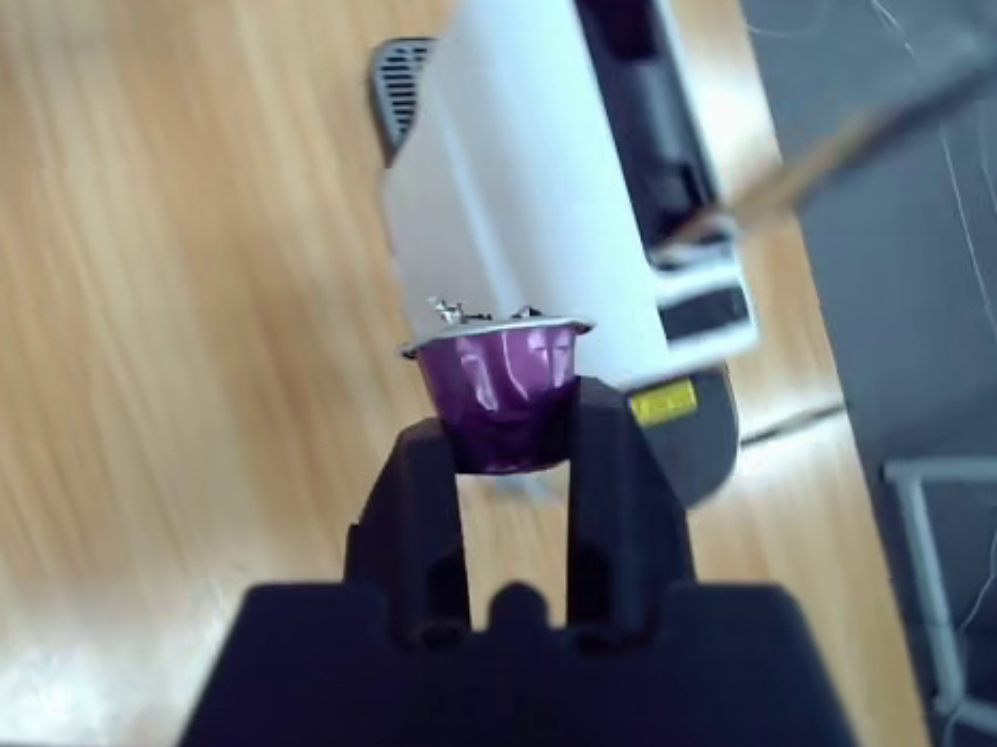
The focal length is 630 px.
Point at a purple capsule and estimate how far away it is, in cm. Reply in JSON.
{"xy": [500, 387], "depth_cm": 11.3}
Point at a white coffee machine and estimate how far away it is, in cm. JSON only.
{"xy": [560, 133], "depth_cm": 26.9}
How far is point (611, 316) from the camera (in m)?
0.275
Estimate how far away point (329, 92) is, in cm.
43.1
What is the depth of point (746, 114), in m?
0.604
